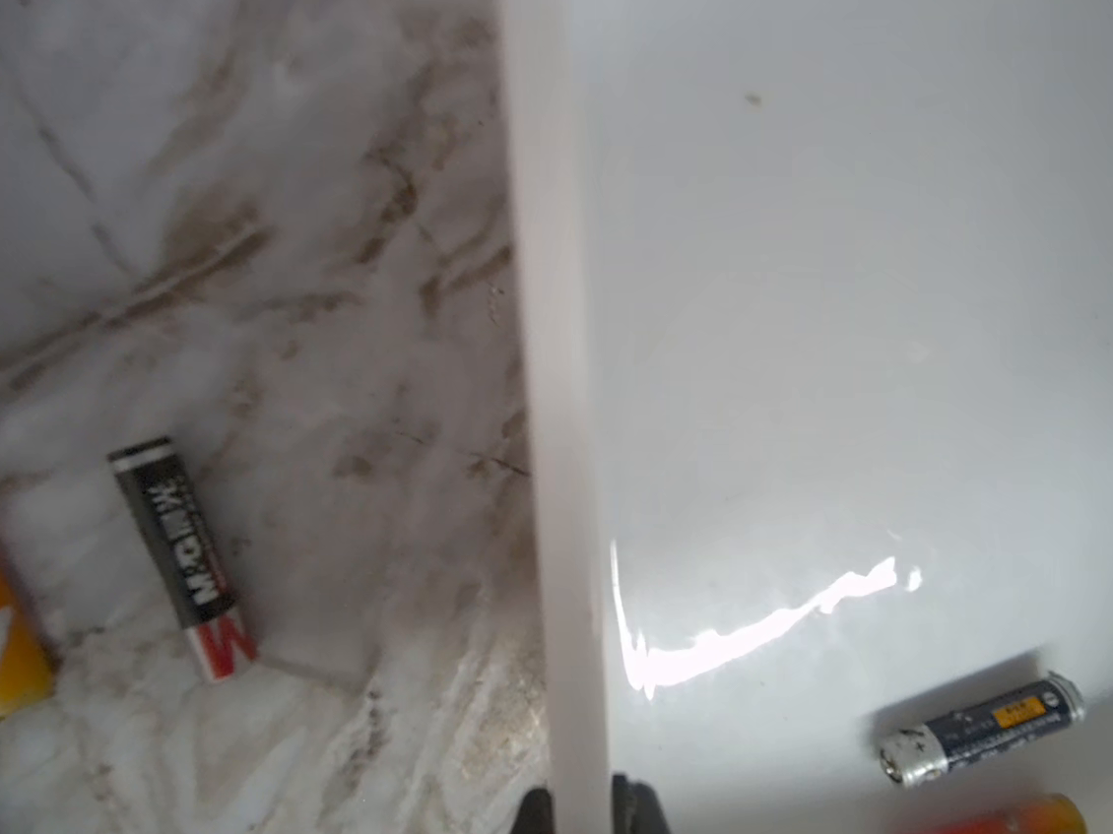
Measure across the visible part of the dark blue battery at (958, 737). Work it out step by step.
Physical size ≈ 4.6 cm
Endpoints: (882, 766), (1079, 693)
Apparent size = sqrt((1079 - 882)^2 + (766 - 693)^2) = 210 px
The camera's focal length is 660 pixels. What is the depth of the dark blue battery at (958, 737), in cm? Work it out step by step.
Depth = focal length * physical size / apparent size = 660 * 4.6 / 210 = 14.5 cm
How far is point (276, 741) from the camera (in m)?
0.132
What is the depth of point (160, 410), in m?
0.120
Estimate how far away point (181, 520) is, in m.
0.117
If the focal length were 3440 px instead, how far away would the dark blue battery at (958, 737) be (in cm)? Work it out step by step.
Depth = focal length * physical size / apparent size = 3440 * 4.6 / 210 = 75.4 cm
